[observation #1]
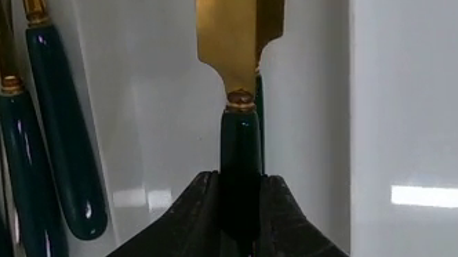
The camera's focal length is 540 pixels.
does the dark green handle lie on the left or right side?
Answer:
left
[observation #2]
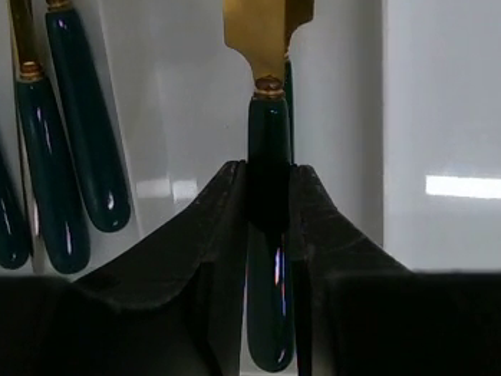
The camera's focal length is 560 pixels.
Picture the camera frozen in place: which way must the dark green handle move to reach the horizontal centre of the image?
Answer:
right
